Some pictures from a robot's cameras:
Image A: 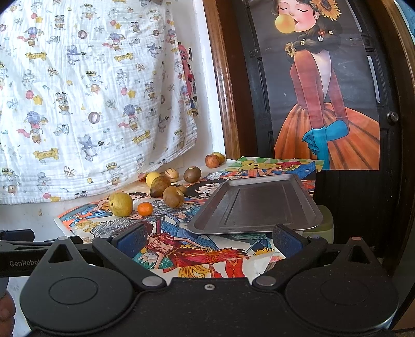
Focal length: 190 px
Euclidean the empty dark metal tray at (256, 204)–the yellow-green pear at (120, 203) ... 27.4 centimeters
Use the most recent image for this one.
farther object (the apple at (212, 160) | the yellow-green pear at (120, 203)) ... the apple
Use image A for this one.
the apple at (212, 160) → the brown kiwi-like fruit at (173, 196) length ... 43.6 centimeters
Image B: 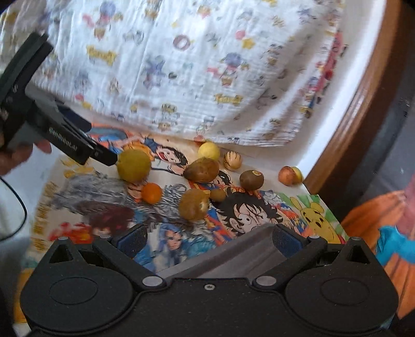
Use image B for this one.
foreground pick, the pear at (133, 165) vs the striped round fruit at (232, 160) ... the pear
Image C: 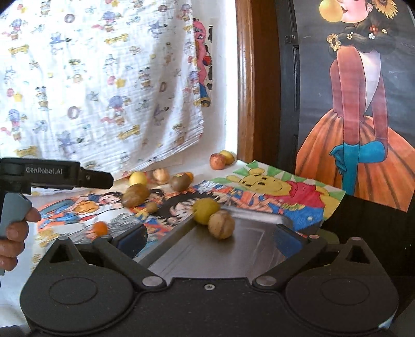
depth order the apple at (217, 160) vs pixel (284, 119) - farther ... pixel (284, 119)
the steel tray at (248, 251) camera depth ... 30.1 centimeters
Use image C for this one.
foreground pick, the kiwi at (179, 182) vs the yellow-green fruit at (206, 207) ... the yellow-green fruit
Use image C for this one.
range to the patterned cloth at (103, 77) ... 40.8 centimeters
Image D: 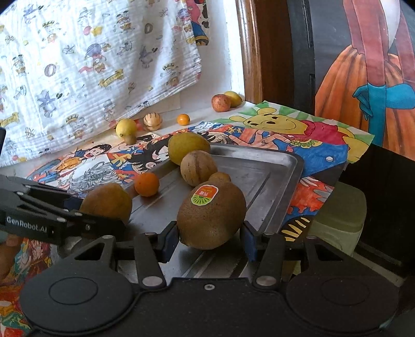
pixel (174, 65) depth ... 48.3 centimeters
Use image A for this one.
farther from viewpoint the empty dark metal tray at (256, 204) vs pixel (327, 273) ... the empty dark metal tray at (256, 204)
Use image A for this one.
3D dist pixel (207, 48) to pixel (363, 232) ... 130.1 centimeters
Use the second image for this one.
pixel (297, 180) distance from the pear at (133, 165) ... 54.8 centimeters
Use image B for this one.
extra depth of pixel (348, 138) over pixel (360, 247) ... 47.3 centimeters
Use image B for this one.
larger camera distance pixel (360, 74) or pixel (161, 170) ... pixel (360, 74)
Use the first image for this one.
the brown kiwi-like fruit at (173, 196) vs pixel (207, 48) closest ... the brown kiwi-like fruit at (173, 196)
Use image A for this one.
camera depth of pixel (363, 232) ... 81.2 centimeters
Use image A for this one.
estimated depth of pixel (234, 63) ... 84.3 centimeters
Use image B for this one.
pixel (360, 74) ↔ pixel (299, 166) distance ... 46.0 centimeters
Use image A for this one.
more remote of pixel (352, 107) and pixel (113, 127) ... pixel (352, 107)
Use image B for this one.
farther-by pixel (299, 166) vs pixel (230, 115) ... 25.5 centimeters
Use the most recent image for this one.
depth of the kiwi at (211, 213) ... 12.1 centimeters
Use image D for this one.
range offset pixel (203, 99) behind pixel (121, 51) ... 24.8 centimeters
